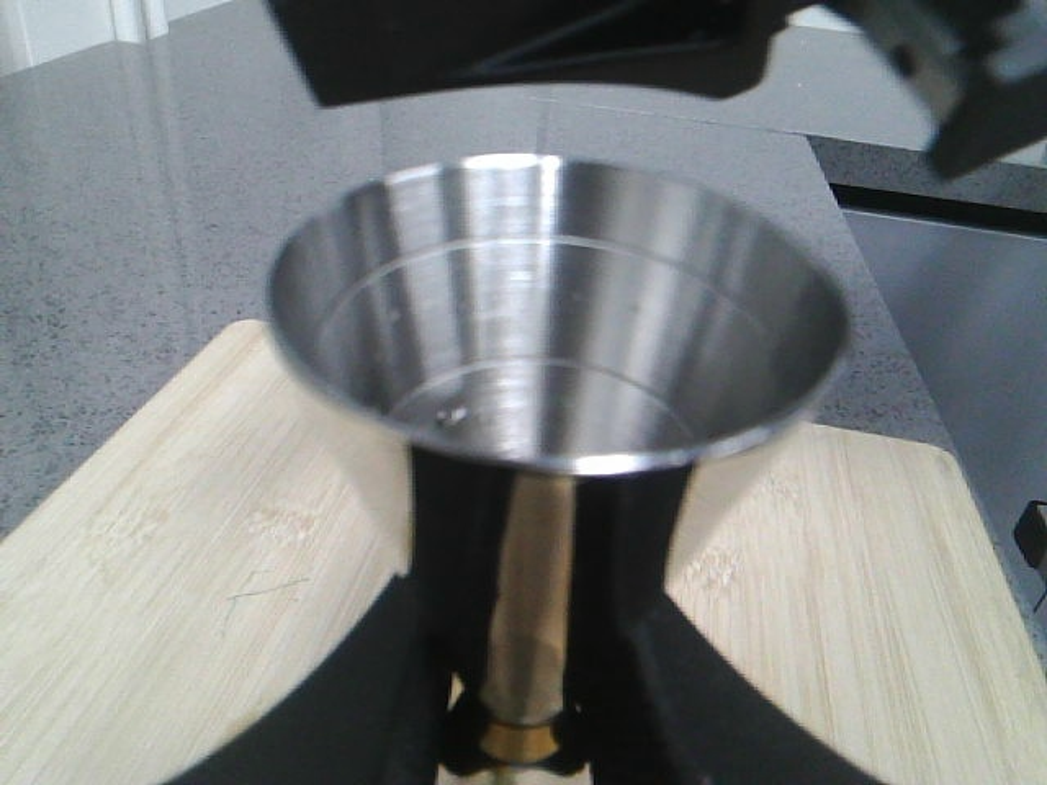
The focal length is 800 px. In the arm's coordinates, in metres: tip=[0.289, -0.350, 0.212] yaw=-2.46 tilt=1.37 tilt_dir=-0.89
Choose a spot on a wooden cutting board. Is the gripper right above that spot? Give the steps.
Wooden cutting board: pixel (205, 556)
Spot straight below the gripper: (521, 589)
Error right in the picture ≈ -0.082 m
Error up in the picture ≈ 0.078 m
Picture right, in the arm's axes = (cos(yaw), sin(yaw)) = (cos(-2.46), sin(-2.46)) = (-0.777, -0.630)
Picture up, in the arm's axes = (-sin(yaw), cos(yaw)) = (0.630, -0.777)
Move = error right * picture right + error up * picture up = -0.082 * (-0.777, -0.630) + 0.078 * (0.630, -0.777) = (0.113, -0.009) m
Target = tip + move = (0.289, -0.350) + (0.113, -0.009) = (0.402, -0.359) m
Length of the move = sqrt(0.113^2 + (-0.009)^2) = 0.113 m
Lined up (within 0.02 m)? 0.113 >= 0.02, so no
